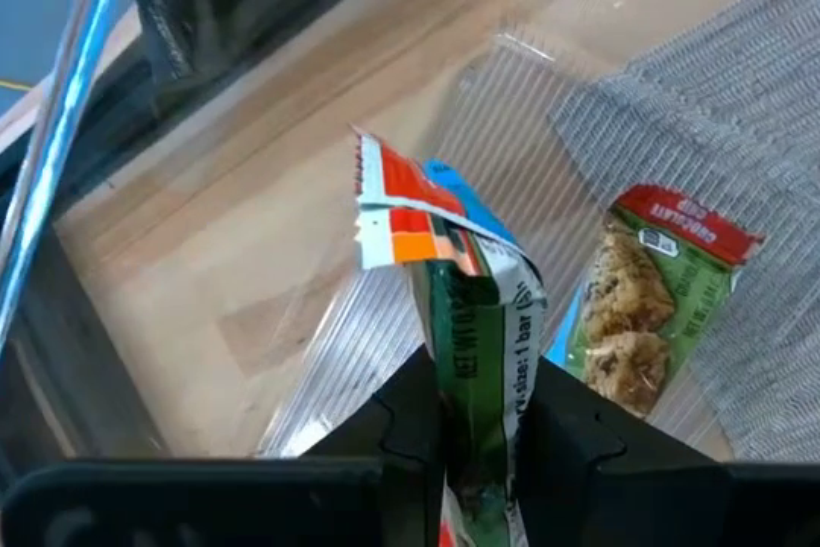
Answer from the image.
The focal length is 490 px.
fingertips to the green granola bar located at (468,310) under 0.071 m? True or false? True
